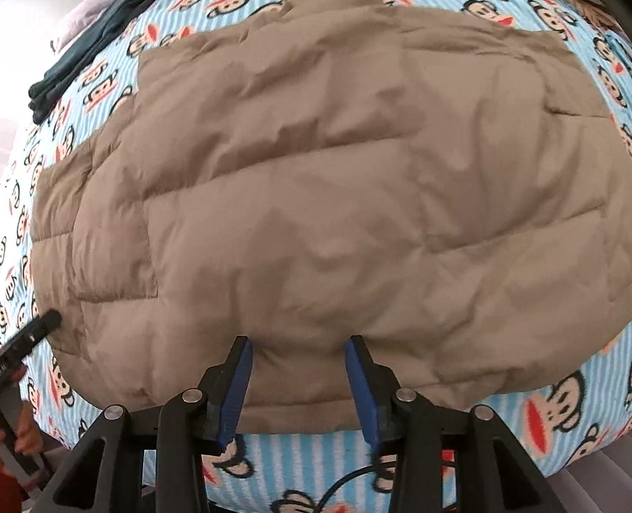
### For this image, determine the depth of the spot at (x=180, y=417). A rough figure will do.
6 centimeters

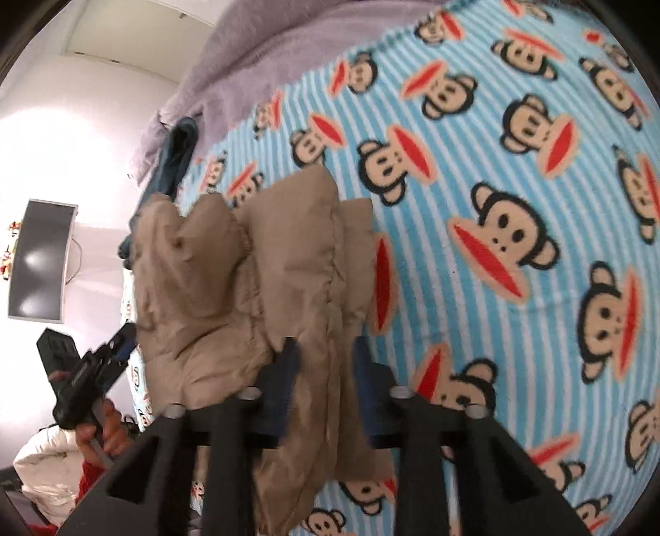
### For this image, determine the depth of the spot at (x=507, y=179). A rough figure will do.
14 centimeters

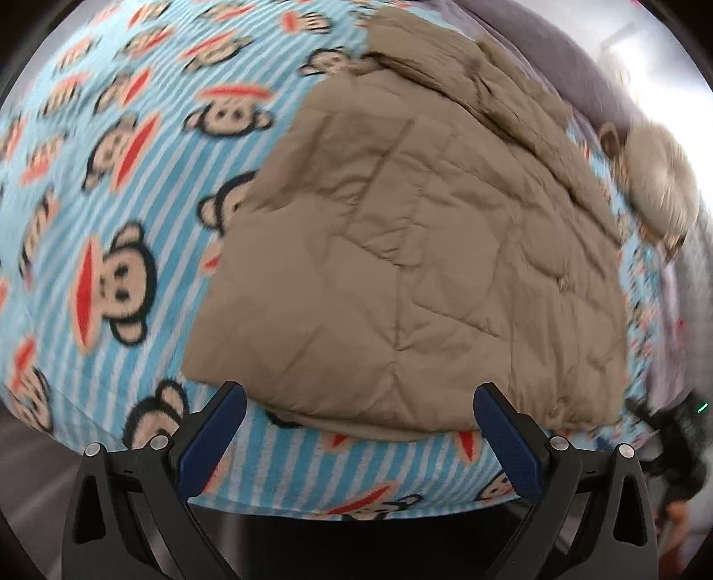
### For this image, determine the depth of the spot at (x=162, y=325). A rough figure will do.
14 centimeters

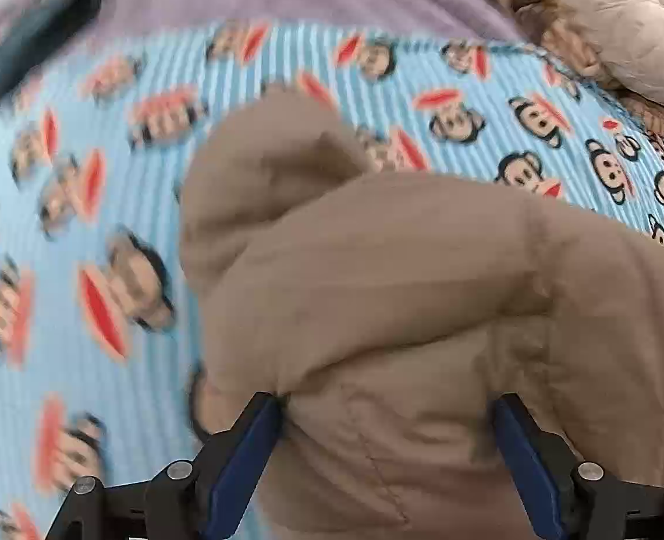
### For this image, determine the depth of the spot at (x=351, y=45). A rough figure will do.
34 centimeters

